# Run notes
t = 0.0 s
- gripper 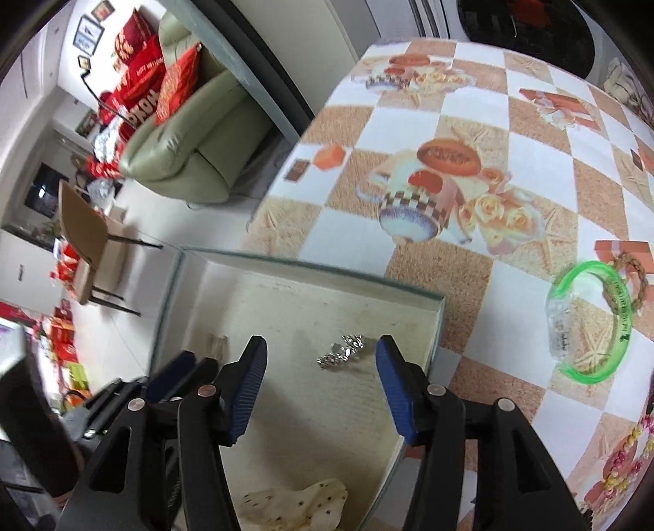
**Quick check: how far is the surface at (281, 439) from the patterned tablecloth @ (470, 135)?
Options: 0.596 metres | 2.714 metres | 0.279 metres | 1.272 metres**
0.279 metres

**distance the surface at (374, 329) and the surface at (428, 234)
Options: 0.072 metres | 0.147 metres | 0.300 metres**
0.072 metres

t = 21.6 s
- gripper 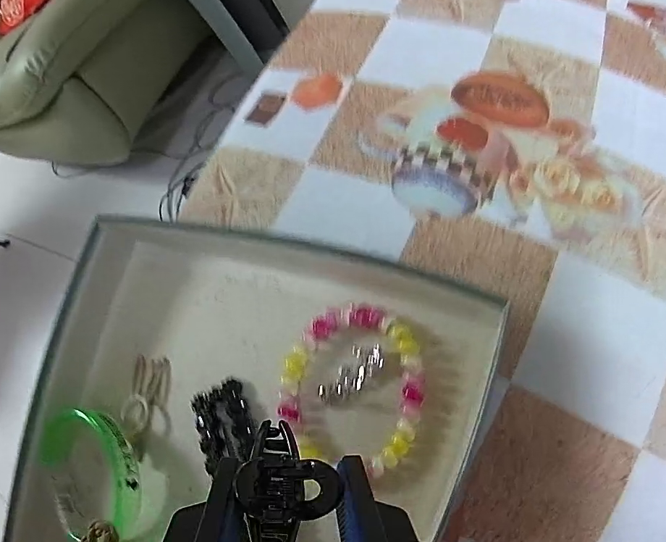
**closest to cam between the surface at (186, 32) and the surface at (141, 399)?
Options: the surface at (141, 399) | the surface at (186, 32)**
the surface at (141, 399)

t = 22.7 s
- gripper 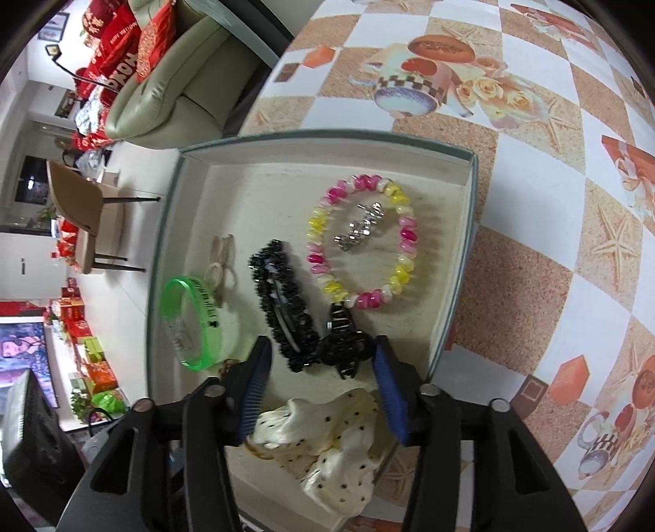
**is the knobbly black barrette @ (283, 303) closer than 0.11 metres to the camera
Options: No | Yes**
No

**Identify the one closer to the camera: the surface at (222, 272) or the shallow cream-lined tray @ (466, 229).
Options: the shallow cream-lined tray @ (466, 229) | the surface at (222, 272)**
the shallow cream-lined tray @ (466, 229)

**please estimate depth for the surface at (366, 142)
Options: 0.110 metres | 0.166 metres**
0.110 metres

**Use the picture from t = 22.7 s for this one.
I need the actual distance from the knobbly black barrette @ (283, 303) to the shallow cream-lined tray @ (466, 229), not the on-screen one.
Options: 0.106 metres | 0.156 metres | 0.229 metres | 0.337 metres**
0.106 metres

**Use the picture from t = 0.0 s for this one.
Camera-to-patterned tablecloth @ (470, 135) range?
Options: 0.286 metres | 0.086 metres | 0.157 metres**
0.157 metres

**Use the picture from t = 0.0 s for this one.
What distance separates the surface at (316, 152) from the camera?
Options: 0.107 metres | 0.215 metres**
0.215 metres

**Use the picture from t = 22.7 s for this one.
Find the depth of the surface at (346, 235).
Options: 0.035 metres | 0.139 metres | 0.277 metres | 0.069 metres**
0.139 metres

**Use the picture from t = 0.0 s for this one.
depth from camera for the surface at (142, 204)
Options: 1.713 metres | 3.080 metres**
1.713 metres

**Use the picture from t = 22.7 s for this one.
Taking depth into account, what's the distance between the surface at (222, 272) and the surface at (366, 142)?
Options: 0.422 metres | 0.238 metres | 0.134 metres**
0.134 metres

